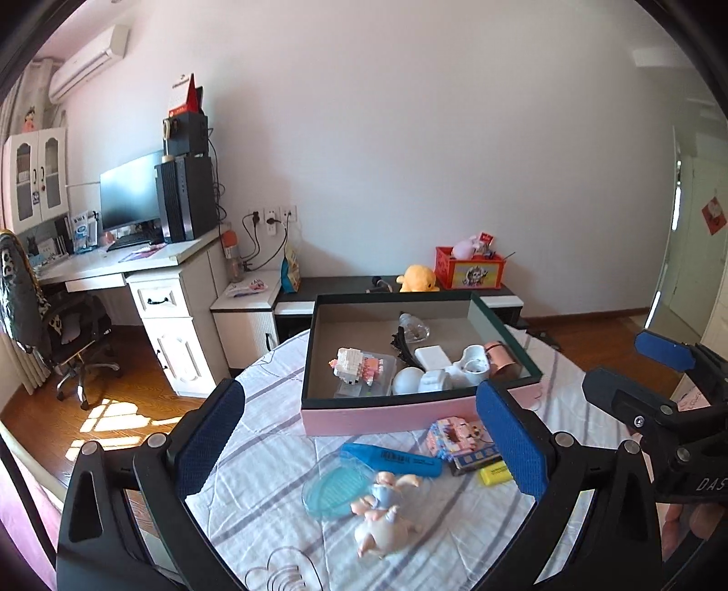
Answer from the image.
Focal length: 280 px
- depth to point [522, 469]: 0.06 m
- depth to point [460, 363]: 0.33 m
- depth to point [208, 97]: 1.03 m
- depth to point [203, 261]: 1.08 m
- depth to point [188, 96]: 0.82 m
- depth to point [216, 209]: 1.30 m
